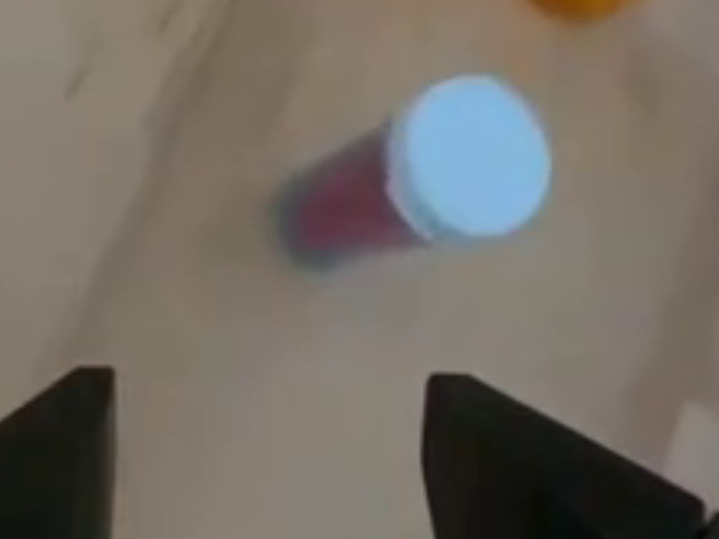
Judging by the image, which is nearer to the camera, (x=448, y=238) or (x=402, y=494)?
(x=448, y=238)

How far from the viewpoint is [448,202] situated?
17.4 centimetres

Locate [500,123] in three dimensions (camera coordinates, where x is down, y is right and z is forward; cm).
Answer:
(-2.4, 2.2, 17.7)

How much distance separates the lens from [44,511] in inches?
2.85

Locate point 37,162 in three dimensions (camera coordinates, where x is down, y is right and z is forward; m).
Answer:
(-0.022, -0.066, 0.212)

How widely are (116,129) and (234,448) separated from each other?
7.2 centimetres

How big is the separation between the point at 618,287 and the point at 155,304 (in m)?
0.116

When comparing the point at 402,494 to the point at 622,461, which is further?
the point at 402,494

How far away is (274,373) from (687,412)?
0.350 ft

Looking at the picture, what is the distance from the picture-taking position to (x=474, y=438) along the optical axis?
9.3cm

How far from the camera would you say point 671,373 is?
0.274 metres

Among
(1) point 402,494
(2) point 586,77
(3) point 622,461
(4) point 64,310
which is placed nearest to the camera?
(3) point 622,461

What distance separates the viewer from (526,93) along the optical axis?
0.874 ft

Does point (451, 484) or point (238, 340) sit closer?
point (451, 484)

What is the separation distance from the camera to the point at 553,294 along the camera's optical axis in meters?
0.262

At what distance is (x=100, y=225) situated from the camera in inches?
8.55

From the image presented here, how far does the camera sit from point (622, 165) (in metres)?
0.276

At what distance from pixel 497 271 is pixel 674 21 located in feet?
0.291

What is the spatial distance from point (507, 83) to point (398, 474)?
3.82 inches

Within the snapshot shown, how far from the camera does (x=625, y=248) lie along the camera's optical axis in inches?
10.74

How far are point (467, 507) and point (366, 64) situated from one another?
16.7 cm

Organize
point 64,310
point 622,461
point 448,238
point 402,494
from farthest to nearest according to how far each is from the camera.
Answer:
point 402,494 > point 64,310 > point 448,238 > point 622,461

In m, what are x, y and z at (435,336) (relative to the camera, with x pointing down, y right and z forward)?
(0.015, 0.016, 0.247)
